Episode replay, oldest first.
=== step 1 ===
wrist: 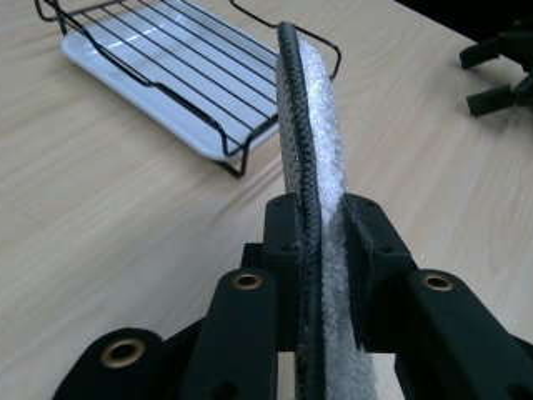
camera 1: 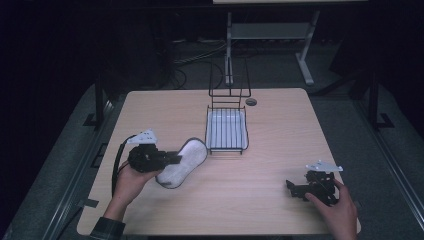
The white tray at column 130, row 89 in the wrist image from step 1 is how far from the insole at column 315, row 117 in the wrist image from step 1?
Roughly 0.207 m.

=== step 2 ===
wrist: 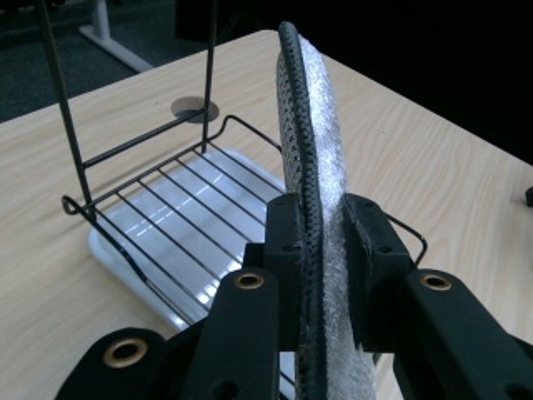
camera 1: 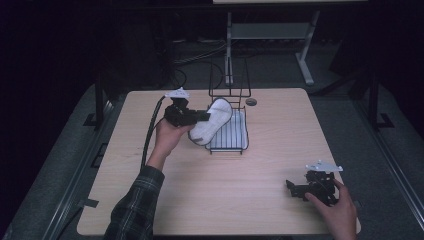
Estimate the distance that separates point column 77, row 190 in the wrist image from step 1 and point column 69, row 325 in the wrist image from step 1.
Roughly 0.089 m.

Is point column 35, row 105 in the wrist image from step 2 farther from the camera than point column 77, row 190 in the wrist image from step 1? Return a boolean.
True

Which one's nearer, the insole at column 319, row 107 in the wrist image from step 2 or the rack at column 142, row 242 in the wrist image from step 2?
The insole.

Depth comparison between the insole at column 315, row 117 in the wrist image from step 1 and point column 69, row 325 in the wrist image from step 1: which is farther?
Point column 69, row 325 in the wrist image from step 1.

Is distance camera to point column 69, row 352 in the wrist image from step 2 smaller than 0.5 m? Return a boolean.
True

